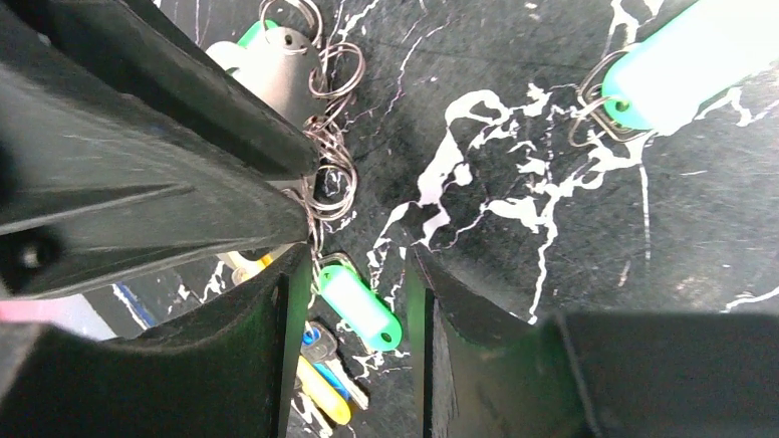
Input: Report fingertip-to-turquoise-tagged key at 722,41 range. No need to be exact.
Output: 12cm
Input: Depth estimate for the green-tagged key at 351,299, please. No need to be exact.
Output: 20cm
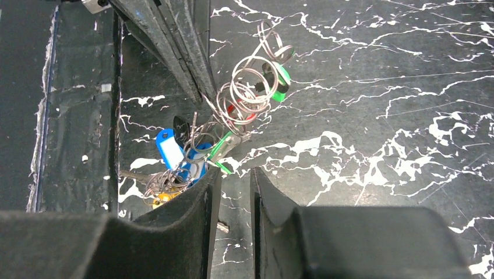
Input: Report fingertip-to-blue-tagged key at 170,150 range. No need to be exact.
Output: 10cm
